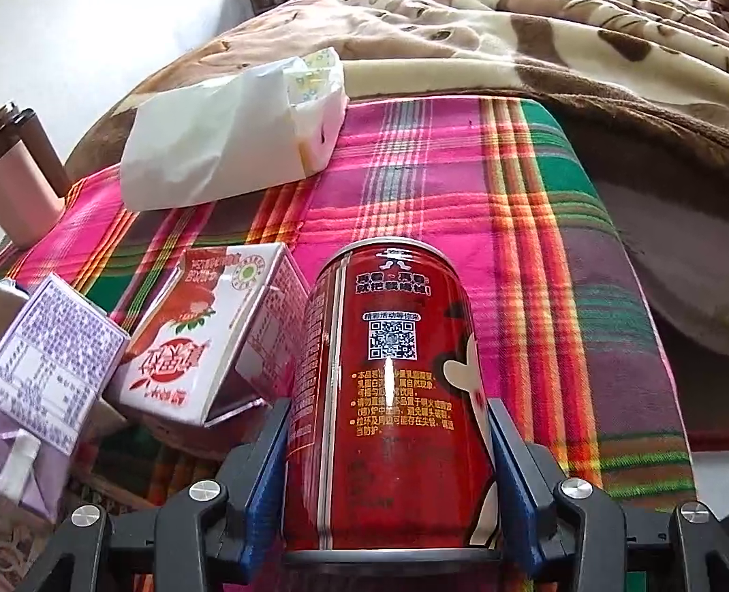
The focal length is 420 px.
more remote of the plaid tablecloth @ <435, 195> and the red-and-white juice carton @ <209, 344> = The plaid tablecloth
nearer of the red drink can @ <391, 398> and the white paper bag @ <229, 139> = The red drink can
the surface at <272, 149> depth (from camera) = 0.214 m
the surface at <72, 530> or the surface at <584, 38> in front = The surface at <72, 530>
